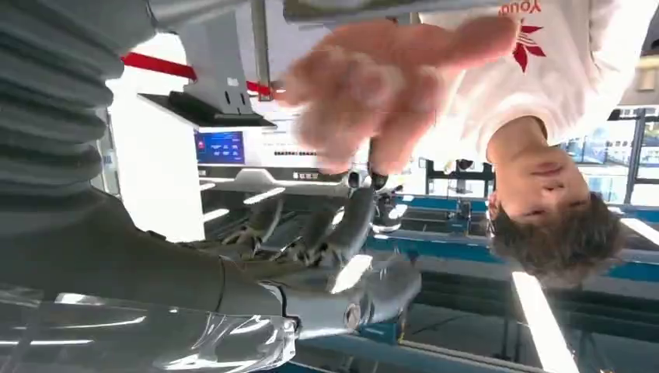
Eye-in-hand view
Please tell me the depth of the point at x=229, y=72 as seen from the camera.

1.306 m.

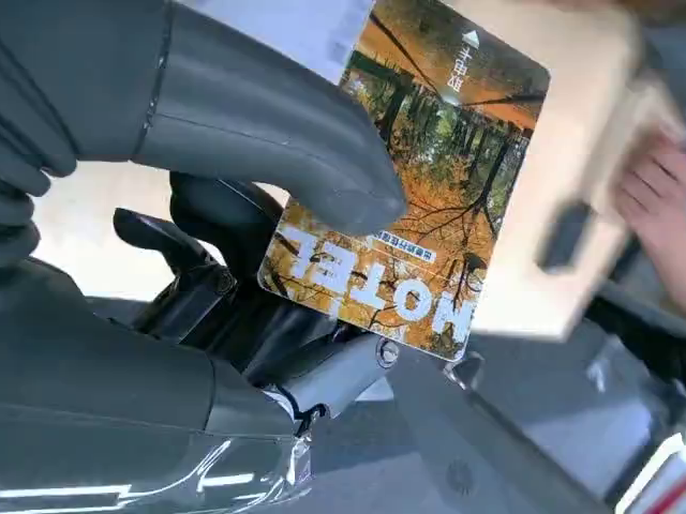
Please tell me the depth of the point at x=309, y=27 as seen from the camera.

0.222 m.

